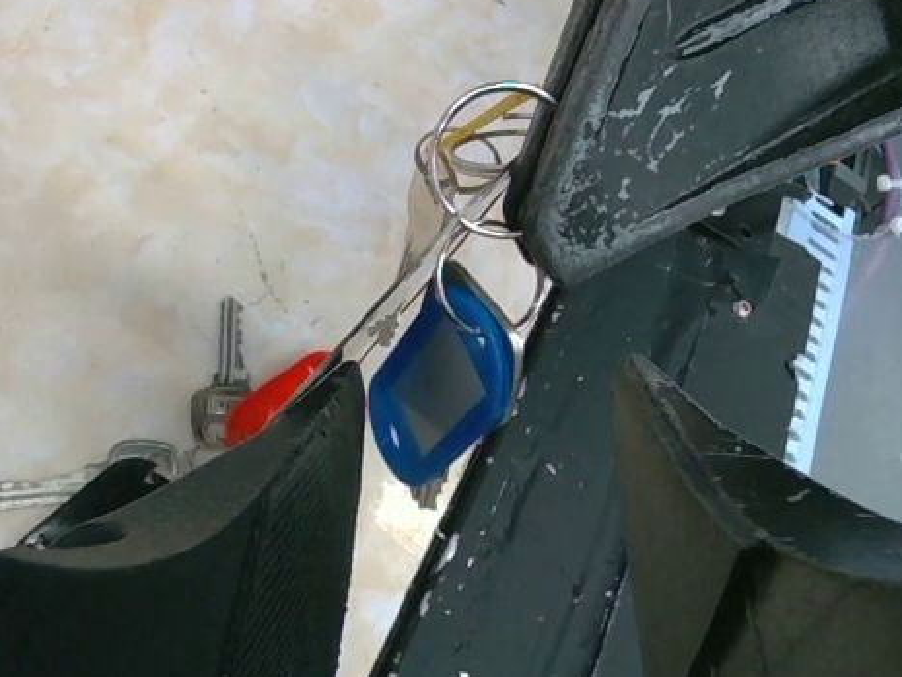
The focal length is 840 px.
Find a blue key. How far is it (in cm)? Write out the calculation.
Location: (448, 374)
Endpoints: (401, 340), (485, 434)
Size in pixels = sqrt((485 - 401)^2 + (434 - 340)^2) = 126 px
Physical size: about 1.9 cm
Distance from the camera = focal length * physical size / size in pixels = 840 * 1.9 / 126 = 12.7 cm
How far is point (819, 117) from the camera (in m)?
0.126
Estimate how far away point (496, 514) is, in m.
0.291
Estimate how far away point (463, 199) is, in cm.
12.7
